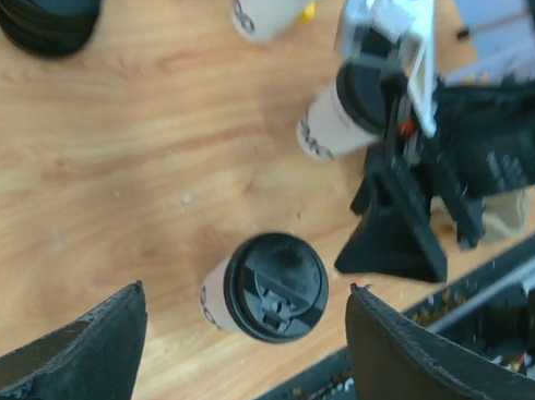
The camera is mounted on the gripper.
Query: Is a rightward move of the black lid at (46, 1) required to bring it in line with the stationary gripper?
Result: yes
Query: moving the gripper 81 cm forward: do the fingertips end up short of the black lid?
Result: no
